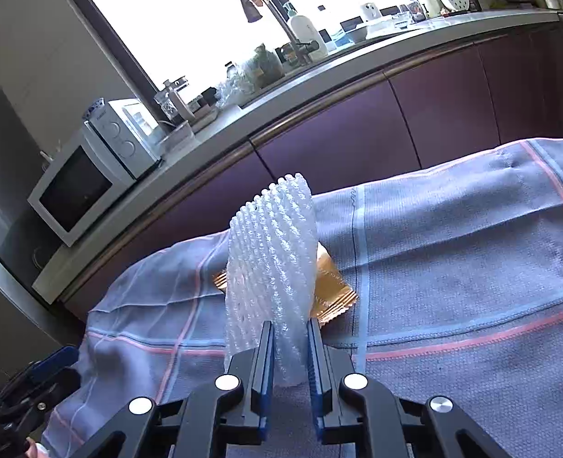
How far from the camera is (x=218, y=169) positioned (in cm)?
56.2

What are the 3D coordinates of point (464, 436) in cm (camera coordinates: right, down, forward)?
(4.5, 5.0, 4.4)

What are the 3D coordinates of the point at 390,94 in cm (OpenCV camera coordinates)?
(23.8, -30.6, 54.3)

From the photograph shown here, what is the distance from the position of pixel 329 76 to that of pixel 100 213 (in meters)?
0.732

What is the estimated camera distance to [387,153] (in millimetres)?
604

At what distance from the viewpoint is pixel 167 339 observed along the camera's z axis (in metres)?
0.243

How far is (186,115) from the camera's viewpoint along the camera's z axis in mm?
858

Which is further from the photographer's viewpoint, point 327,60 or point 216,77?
point 216,77

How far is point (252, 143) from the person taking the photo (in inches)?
21.84

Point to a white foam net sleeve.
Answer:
(270, 264)

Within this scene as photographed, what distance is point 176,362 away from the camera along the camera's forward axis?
21.2 centimetres

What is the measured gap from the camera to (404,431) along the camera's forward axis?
54mm

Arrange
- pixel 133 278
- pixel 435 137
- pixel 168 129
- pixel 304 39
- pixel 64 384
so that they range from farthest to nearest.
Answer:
pixel 168 129
pixel 304 39
pixel 435 137
pixel 133 278
pixel 64 384

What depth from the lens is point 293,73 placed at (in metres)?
0.904

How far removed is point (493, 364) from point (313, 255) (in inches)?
4.11

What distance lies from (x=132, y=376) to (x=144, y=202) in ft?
1.404

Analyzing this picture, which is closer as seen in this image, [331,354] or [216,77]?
[331,354]

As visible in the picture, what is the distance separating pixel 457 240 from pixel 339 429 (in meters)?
0.144
